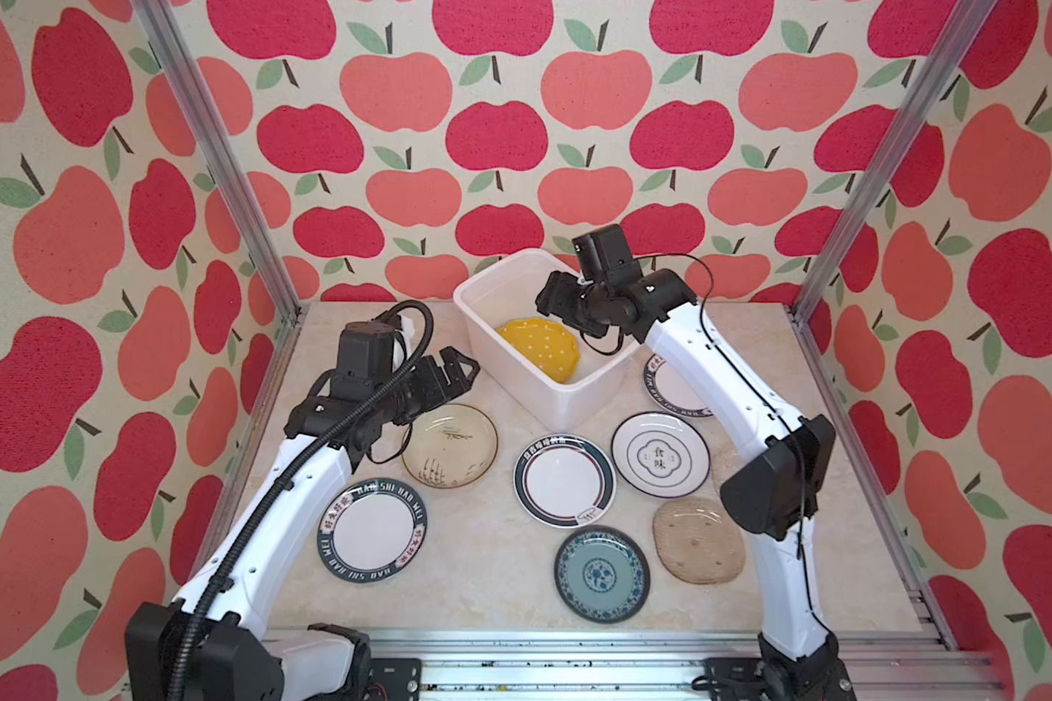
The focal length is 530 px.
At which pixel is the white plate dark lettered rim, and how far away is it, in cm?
(371, 531), 89.2 cm
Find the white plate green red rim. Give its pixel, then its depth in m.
(562, 481), 0.954 m
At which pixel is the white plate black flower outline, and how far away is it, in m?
(663, 455), 0.986 m
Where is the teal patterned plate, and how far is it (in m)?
(603, 575), 0.853 m
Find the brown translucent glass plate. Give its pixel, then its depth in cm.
(695, 541), 89.0 cm
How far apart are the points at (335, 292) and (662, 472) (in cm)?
81.6
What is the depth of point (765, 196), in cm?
105.2
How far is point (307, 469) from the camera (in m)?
0.505
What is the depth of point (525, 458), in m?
0.972
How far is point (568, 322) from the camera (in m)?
0.780
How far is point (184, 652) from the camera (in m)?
0.386
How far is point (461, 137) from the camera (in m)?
0.972
